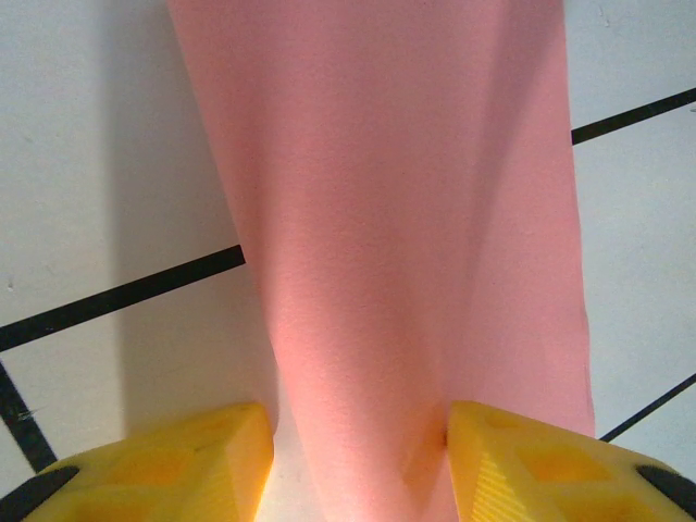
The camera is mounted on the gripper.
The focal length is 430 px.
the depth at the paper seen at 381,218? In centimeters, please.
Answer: 9.2
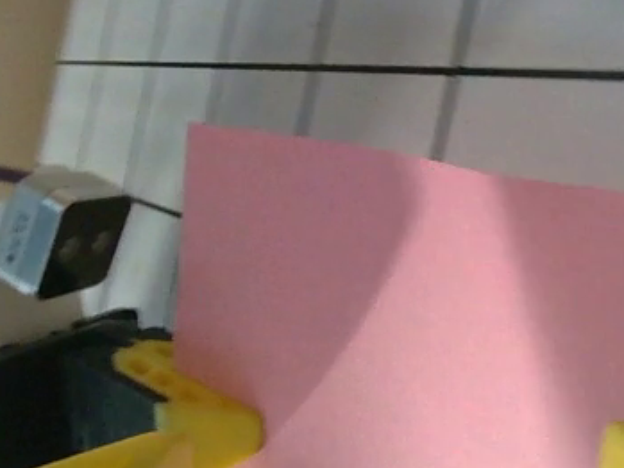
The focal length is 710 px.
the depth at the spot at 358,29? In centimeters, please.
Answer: 35.1
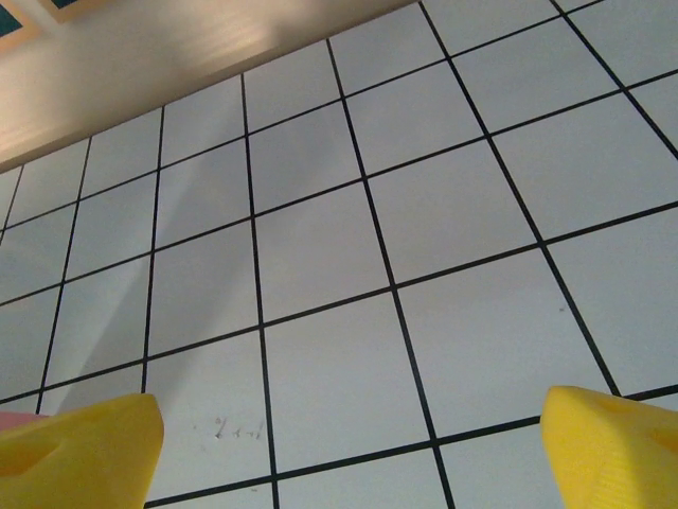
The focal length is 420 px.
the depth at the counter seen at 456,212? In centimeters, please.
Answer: 29.9
